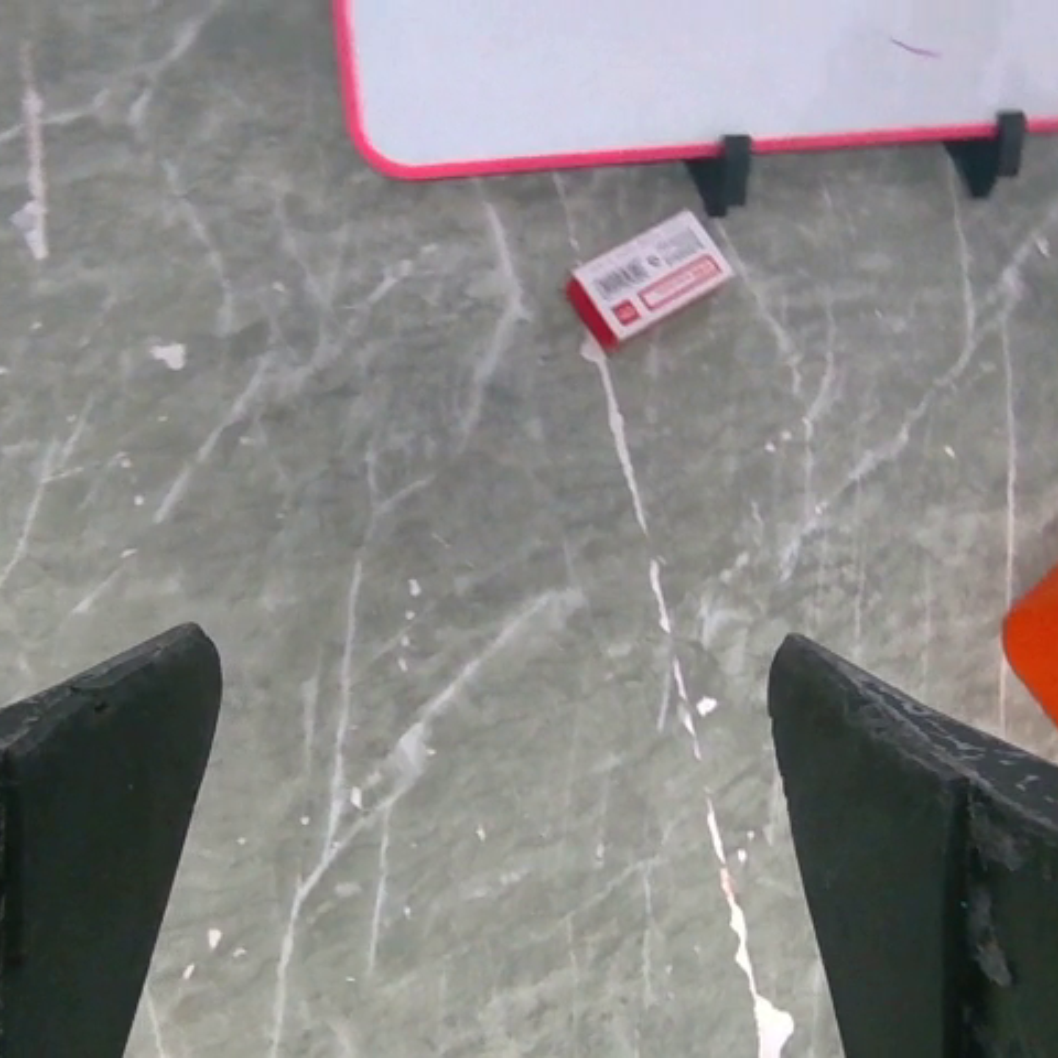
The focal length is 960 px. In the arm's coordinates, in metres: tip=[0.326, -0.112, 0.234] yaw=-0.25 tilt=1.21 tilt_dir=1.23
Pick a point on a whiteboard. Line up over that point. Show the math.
Whiteboard: at (494, 87)
Spot straight below the gripper: (374, 757)
Offset right in the image ≈ 0.030 m
Offset up in the image ≈ 0.274 m
Image right, in the arm's axes = (cos(yaw), sin(yaw)) = (cos(-0.25), sin(-0.25)) = (0.969, -0.247)
Image up, in the arm's axes = (-sin(yaw), cos(yaw)) = (0.247, 0.969)
Move = offset right * image right + offset up * image up = 0.030 * (0.969, -0.247) + 0.274 * (0.247, 0.969) = (0.097, 0.258) m
Goal = tip + move = (0.326, -0.112) + (0.097, 0.258) = (0.423, 0.146) m
Length of the move = sqrt(0.097^2 + 0.258^2) = 0.276 m
Lined up before the move (within 0.02 m)? 0.276 >= 0.02, so no
